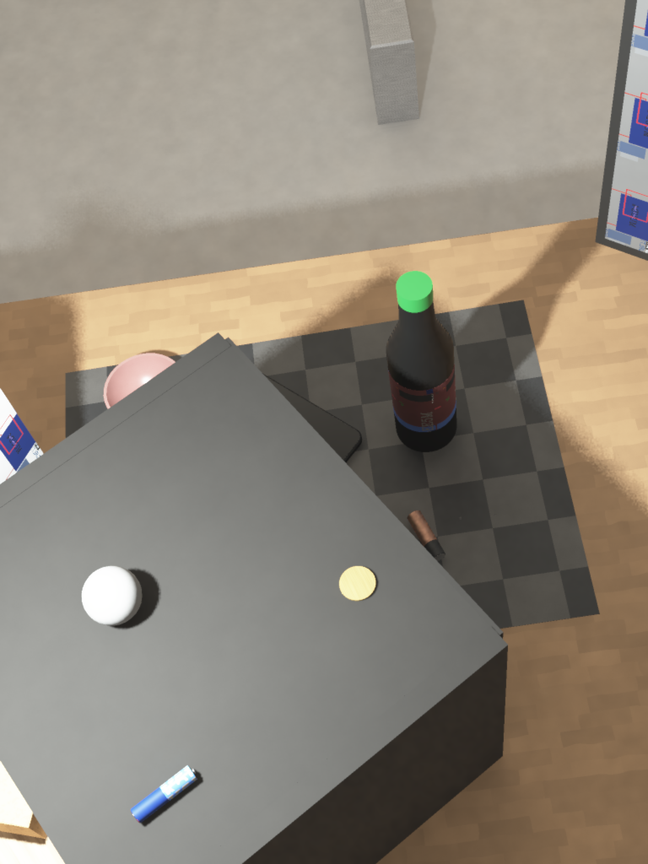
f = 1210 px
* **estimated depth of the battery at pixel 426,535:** 1.115 metres.
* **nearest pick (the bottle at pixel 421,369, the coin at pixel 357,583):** The coin.
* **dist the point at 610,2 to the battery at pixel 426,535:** 1.948 metres.
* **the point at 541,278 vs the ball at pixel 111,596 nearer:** The ball at pixel 111,596.
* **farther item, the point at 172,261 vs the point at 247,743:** The point at 172,261.
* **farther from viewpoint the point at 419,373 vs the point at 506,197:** The point at 506,197.
